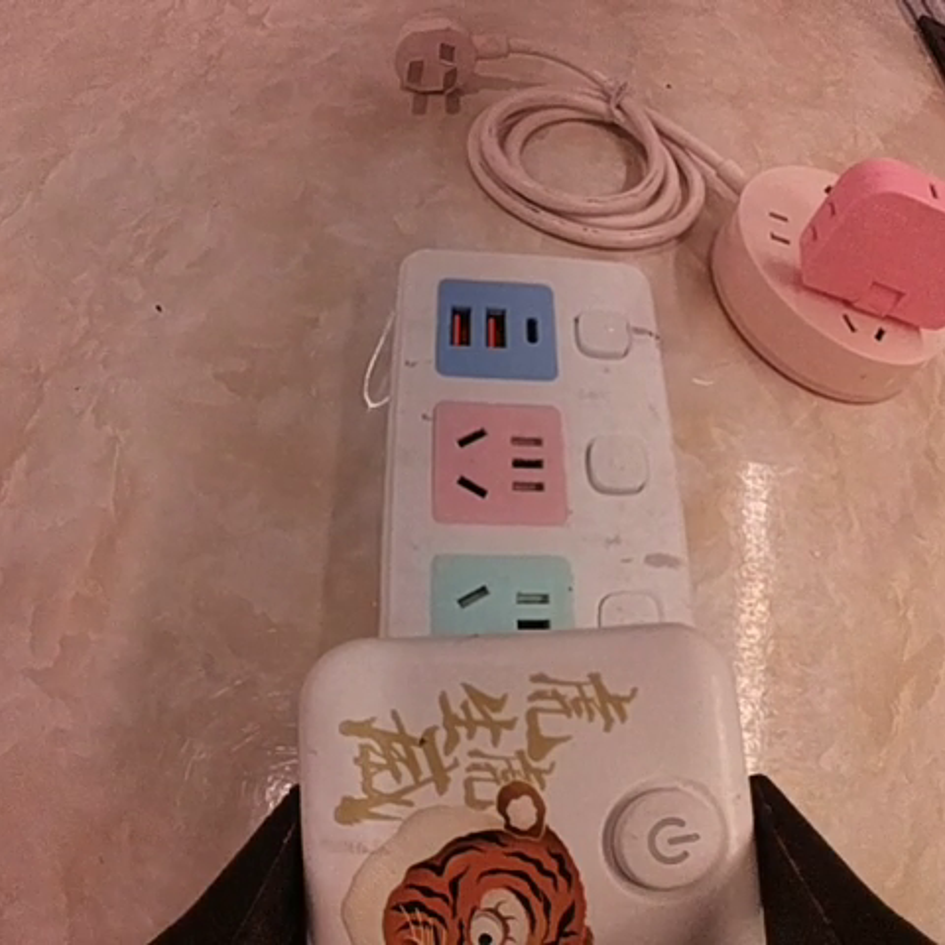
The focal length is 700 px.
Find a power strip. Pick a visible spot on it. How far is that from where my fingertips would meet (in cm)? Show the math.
Where the fingertips would meet: at (530, 818), depth: about 9.4 cm
Power strip: at (530, 497), depth: about 17.4 cm
Forward = object depth - fingertip depth = 17.4 - 9.4 = 8.0 cm
Right of the fingertips: about 0.1 cm
Down from the fingertips: about -4.5 cm
Total distance = sqrt(forward^2 + right^2 + down^2) = sqrt(8.0^2 + 0.1^2 + (-4.5)^2) = 9.2 cm
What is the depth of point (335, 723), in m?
0.076
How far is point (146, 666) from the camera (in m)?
0.169
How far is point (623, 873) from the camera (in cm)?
7.1
